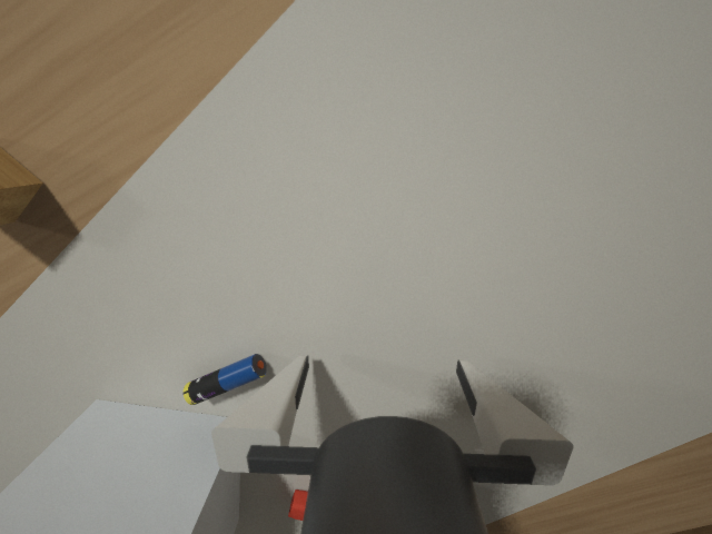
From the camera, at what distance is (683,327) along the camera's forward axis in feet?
0.577

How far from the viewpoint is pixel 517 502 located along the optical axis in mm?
236

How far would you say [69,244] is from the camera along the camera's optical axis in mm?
166

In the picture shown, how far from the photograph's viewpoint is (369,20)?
0.414 feet

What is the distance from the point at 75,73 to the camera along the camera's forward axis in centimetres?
13.6

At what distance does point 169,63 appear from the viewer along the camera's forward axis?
134mm

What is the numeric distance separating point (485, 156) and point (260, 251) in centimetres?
12.0

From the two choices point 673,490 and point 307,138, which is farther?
point 673,490

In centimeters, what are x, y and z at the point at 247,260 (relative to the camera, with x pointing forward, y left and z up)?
(16.7, 5.8, 0.3)

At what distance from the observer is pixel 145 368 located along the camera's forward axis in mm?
196

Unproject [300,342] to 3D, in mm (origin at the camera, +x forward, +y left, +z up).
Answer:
(186, 33, -45)

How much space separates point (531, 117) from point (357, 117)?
0.077 m

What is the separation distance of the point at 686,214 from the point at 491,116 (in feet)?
0.361

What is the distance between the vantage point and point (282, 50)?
131mm

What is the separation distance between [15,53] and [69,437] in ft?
0.644

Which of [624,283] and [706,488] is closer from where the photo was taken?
[624,283]

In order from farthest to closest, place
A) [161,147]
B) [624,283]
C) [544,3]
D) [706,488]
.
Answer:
[706,488], [624,283], [161,147], [544,3]
